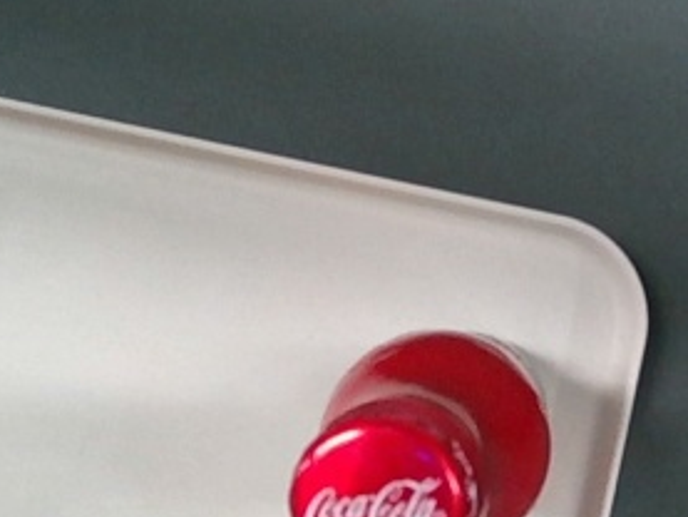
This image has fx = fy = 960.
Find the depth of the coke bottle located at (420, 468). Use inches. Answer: Roughly 5.5 in.
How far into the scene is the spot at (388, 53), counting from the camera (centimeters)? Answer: Its depth is about 33.9 cm.
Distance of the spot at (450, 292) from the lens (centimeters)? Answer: About 32.6 cm.
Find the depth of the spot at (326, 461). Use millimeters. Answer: Maybe 143 mm.
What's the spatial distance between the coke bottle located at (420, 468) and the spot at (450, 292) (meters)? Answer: Estimated: 0.189 m.
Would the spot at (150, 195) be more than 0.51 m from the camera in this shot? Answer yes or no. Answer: no
